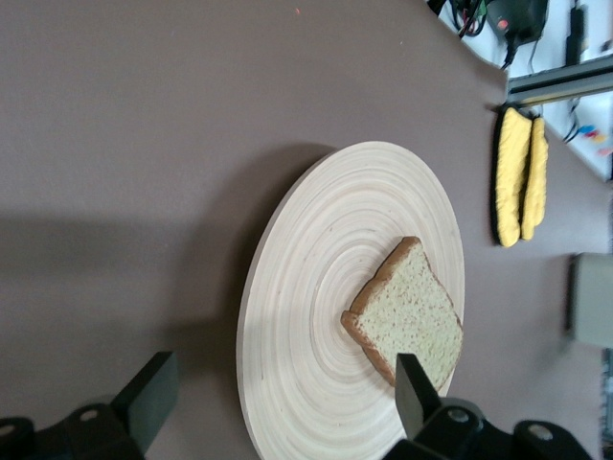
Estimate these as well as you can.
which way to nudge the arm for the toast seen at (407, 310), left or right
right
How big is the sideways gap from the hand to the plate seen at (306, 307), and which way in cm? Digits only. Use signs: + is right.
0.8
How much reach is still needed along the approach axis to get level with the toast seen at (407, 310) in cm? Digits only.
19.9
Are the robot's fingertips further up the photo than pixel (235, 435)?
yes
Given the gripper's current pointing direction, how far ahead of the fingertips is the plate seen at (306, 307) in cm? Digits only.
13.4
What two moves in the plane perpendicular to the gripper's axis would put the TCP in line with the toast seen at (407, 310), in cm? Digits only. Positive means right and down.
10.6, 3.1
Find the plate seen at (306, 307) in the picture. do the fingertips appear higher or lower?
lower
